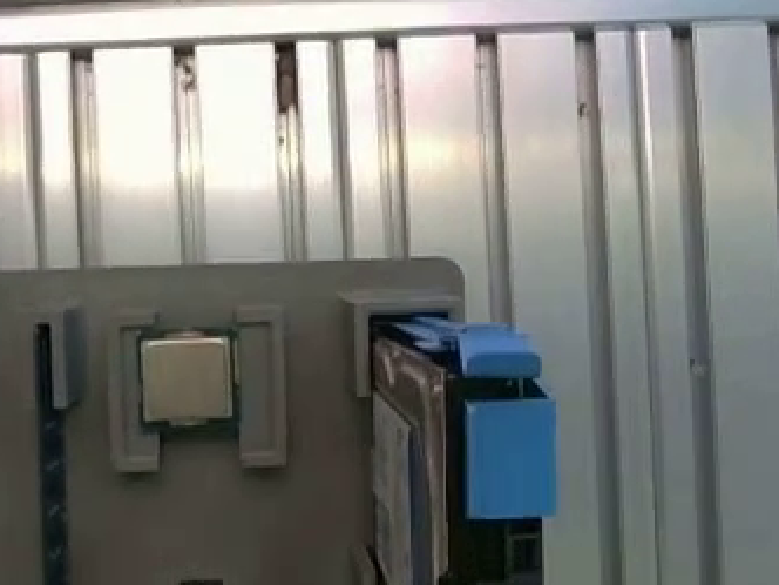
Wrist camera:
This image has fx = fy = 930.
Question: Teleop here, how wide is the small square chip so I can set the jaws in m? Digits only.
Answer: 0.033

Question: Of the small square chip and the disk, which sits deeper in the scene?
Answer: small square chip

